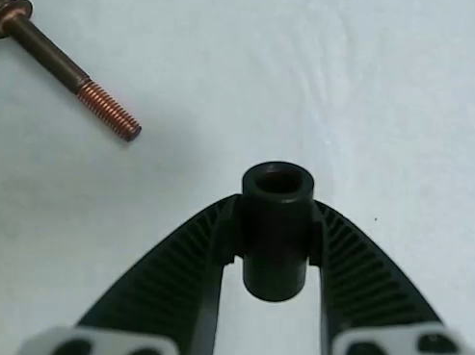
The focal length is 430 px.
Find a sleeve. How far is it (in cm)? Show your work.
Location: (278, 245)
Edges: (279, 162), (279, 301)
Size in pixels = 301 - 162 = 139 px
True size ≈ 4.1 cm
Distance = focal length · true size / size in pixels = 430 · 4.1 / 139 = 12.7 cm
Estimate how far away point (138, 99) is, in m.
0.18
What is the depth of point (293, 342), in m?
0.19
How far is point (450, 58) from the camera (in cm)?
19.8
